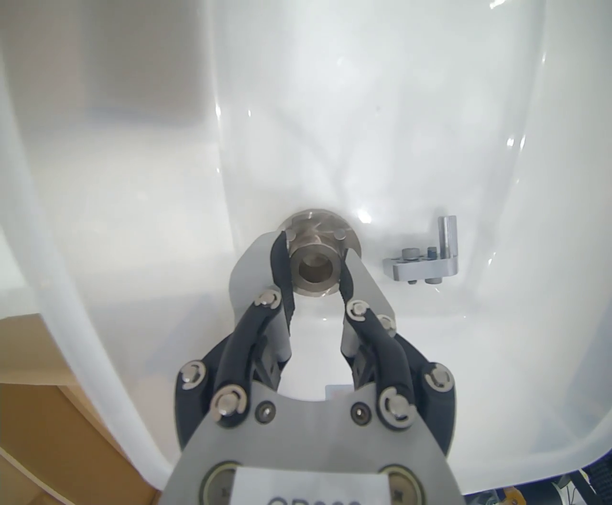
### distance camera the surface at column 490, row 142
I need it in mm.
123 mm

### Determine the distance from the surface at column 468, row 130 to the surface at column 248, row 349. I need it in mm.
155 mm

### Which sits closer to the camera, the surface at column 248, row 349 or the surface at column 468, row 130, in this frame?
the surface at column 248, row 349

